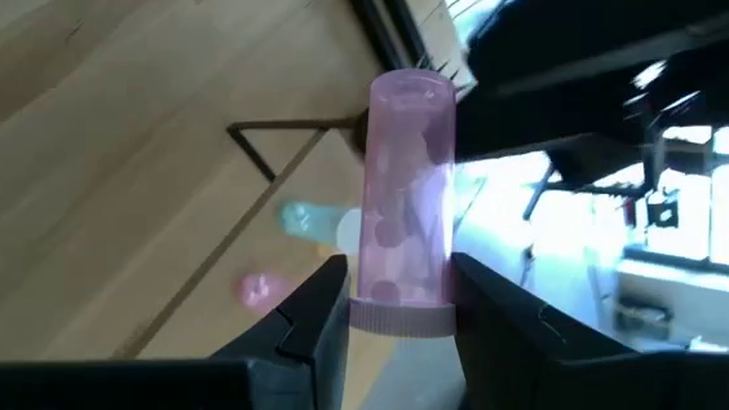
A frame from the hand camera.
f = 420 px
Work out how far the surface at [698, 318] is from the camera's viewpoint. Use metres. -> Looks like 4.194 metres.
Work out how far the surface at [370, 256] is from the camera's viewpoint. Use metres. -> Looks like 0.116 metres.
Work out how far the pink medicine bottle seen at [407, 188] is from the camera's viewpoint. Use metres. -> Looks like 0.116 metres.
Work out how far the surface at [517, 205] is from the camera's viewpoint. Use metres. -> Looks like 2.877 metres.
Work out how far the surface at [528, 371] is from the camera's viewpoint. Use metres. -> Looks like 0.064 metres.
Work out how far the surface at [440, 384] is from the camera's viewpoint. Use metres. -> Looks like 2.397 metres.
